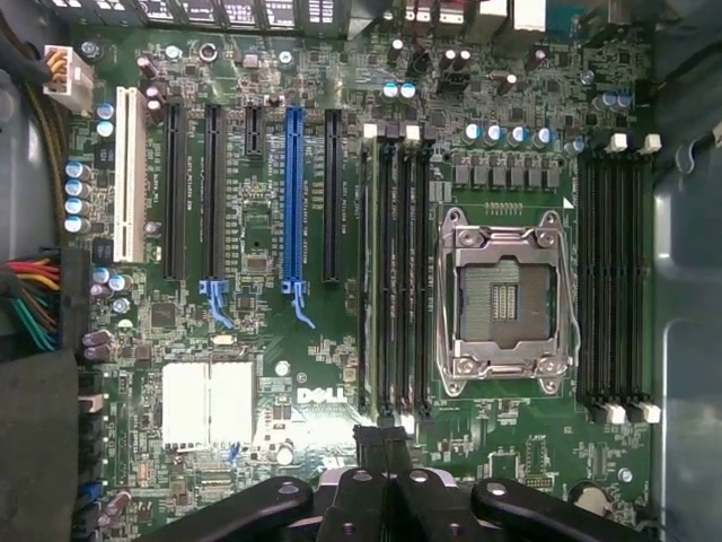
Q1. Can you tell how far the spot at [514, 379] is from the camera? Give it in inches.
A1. 9.8 in

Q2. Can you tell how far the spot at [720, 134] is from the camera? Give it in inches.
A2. 8.6 in

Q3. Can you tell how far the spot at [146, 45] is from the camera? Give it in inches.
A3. 9.1 in

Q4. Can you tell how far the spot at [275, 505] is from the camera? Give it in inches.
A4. 3.4 in

